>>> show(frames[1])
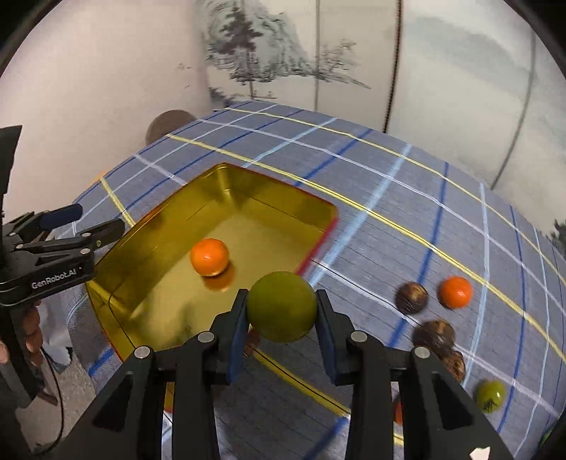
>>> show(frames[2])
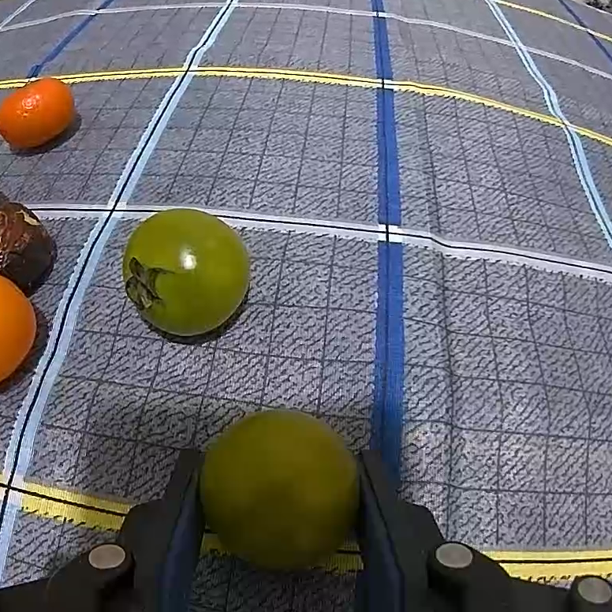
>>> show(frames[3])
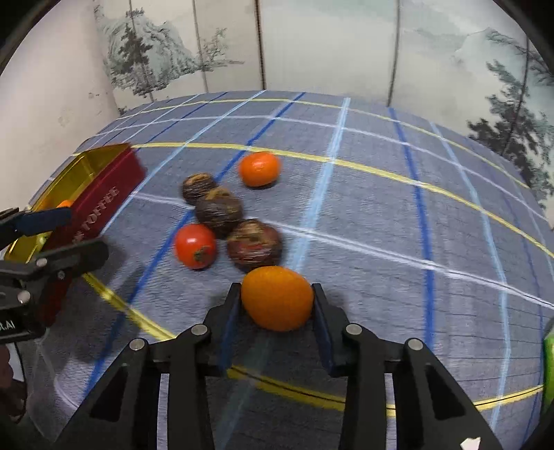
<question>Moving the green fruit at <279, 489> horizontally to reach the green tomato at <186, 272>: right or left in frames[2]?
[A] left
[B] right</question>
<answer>[A] left</answer>
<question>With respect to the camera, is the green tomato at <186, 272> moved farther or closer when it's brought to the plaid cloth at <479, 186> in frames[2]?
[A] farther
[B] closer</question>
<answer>[A] farther</answer>
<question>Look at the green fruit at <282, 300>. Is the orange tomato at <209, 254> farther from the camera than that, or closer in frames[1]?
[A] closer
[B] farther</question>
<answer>[B] farther</answer>
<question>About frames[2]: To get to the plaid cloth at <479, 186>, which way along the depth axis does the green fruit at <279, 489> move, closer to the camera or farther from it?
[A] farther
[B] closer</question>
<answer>[A] farther</answer>
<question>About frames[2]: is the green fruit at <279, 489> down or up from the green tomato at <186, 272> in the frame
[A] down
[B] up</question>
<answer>[A] down</answer>
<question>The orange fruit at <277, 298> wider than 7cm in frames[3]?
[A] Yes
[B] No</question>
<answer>[B] No</answer>
